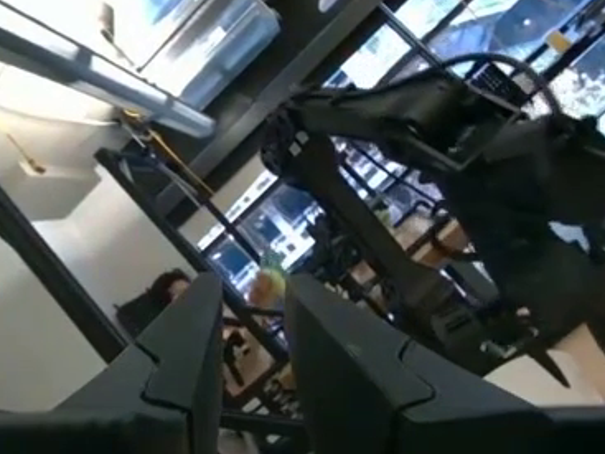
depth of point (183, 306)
8.6 centimetres.
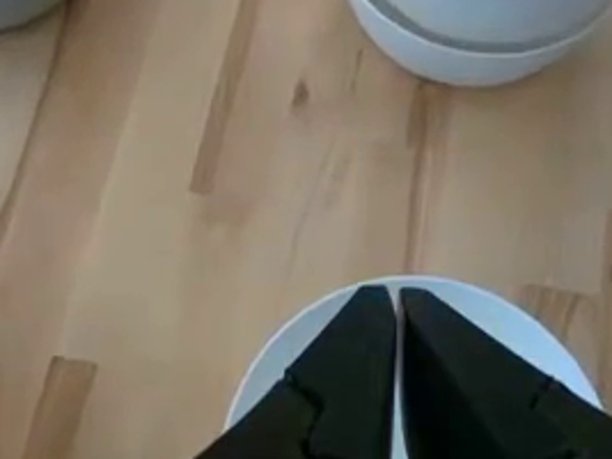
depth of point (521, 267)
38.0 centimetres.
